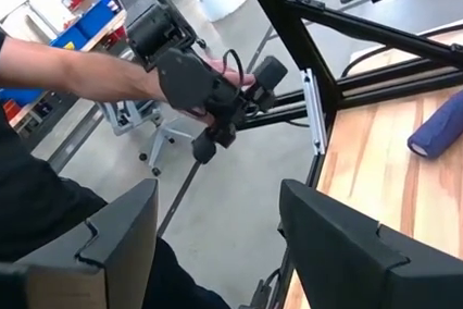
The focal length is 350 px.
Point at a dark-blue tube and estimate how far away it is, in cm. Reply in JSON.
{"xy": [458, 113], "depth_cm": 46.2}
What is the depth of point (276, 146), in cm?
225.3
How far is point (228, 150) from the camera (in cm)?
256.0
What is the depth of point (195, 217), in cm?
224.8
